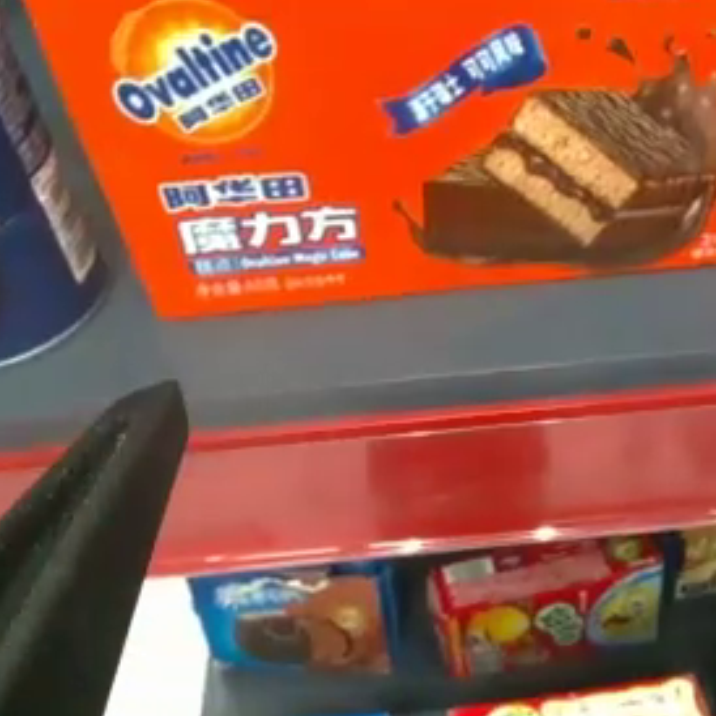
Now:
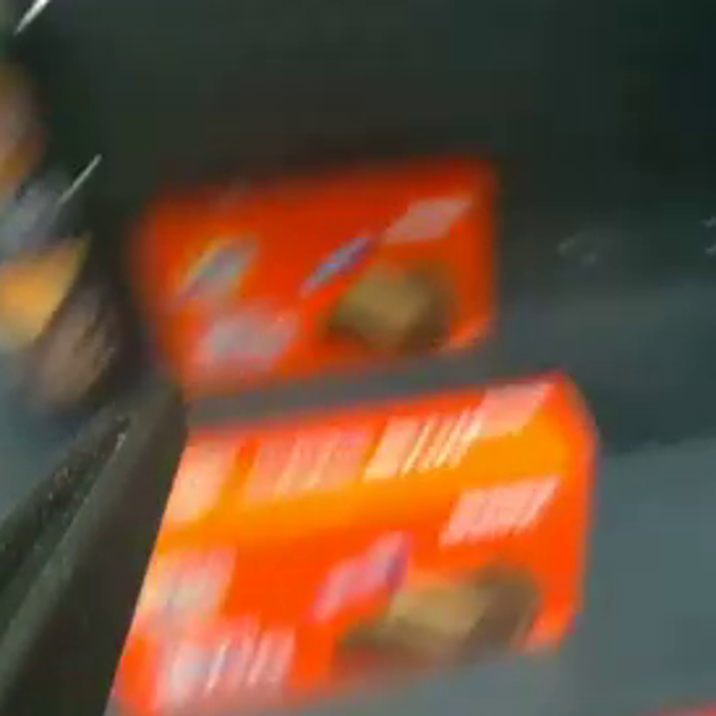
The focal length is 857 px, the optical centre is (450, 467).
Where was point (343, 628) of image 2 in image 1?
[446, 170]
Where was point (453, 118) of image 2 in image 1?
out of view
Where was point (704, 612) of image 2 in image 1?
out of view
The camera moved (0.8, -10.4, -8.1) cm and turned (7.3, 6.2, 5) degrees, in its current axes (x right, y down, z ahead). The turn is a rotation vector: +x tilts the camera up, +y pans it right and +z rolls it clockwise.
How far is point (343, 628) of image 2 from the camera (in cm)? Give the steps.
Match in image 1: (446, 170)
Lens distortion: small
With the camera's turn undone = (446, 170) rotated by (-7.3, -6.2, -5) degrees = (334, 291)
Shift in y = 291 − 628 = -337 px
Pixels from centre = 291 − 467 = -176 px
Depth = (focal length × move down − pixels from centre × move ahead) ÷ shift = (857 × (-10.4) − (-176) × (-8.1)) ÷ (-337) = (-8912.8 − 1425.6) ÷ (-337) = -10338.4 ÷ (-337) = 30.7 cm
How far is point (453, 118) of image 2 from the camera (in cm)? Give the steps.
Match in image 1: out of view, so can't triangulate
Estimated depth ≈ 44.8 cm
